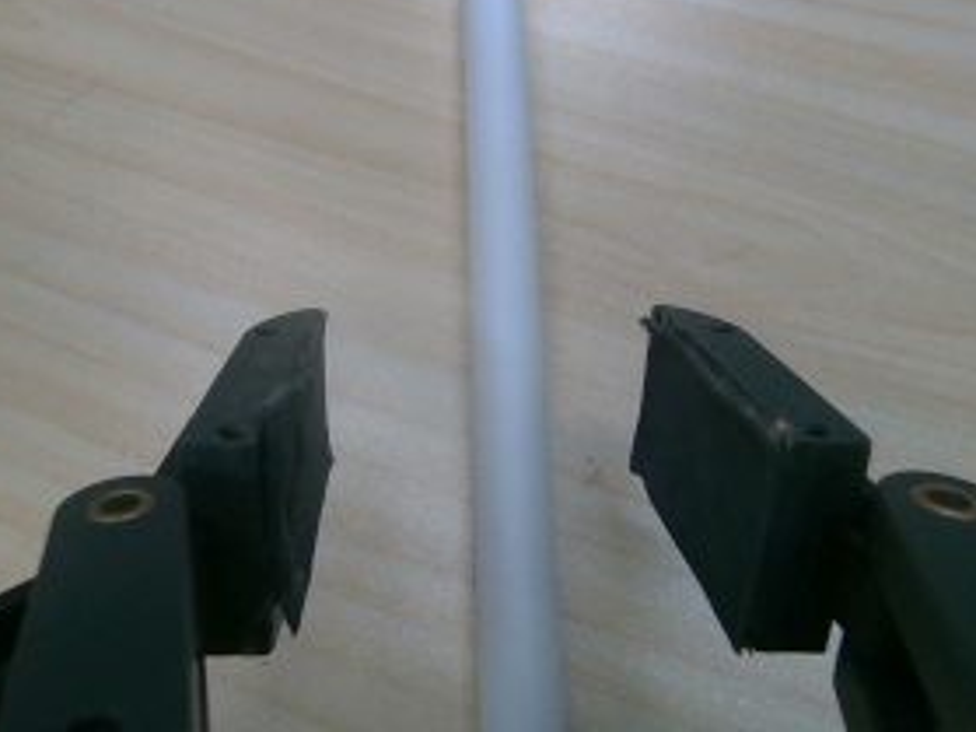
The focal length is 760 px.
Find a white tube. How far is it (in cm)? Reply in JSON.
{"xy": [522, 670], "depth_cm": 11.1}
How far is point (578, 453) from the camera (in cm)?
12.8
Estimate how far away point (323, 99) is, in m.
0.162
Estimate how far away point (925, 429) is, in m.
0.127
